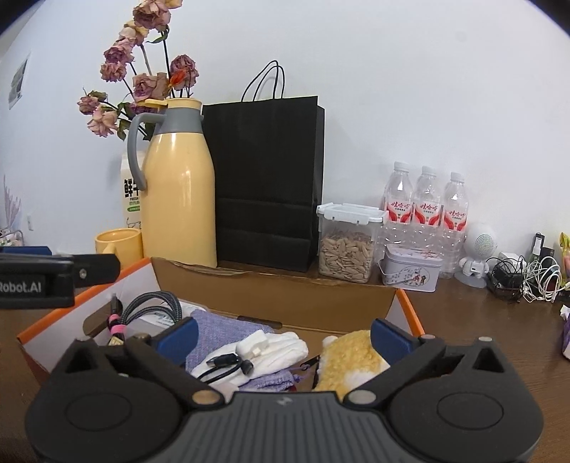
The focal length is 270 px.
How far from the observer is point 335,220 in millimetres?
451

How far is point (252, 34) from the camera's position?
482 mm

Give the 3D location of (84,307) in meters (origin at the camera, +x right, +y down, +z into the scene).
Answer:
(-0.211, 0.052, 0.215)

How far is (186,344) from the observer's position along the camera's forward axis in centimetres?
11.2

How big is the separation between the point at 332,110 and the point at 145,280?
0.491 m

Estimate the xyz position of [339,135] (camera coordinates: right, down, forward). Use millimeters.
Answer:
(116, -261, 522)

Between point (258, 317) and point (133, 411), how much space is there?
290 millimetres

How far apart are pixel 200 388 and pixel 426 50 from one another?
692mm

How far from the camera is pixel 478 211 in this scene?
0.480 m

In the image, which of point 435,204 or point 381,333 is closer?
point 381,333

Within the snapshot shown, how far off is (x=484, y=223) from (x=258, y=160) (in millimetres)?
502

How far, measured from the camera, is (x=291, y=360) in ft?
0.608

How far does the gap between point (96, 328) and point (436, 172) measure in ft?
2.116

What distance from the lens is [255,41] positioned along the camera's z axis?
48.7 cm

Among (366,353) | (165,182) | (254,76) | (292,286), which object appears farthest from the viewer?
(254,76)

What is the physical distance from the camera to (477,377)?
0.175ft

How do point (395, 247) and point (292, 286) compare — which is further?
point (395, 247)

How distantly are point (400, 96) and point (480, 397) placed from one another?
0.594 m

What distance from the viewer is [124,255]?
0.401 m

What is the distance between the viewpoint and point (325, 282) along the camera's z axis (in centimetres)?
30.0

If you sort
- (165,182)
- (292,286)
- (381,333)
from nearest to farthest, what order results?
(381,333) < (292,286) < (165,182)

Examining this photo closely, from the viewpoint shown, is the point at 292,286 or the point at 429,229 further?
the point at 429,229

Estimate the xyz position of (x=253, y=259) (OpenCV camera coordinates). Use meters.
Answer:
(-0.065, 0.006, 0.531)
